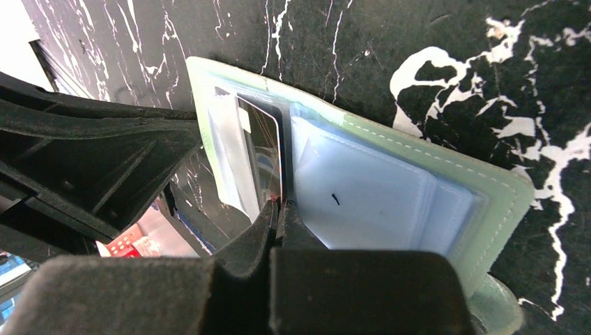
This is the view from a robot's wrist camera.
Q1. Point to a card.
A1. (263, 146)

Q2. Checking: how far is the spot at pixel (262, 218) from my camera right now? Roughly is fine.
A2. 113 mm.

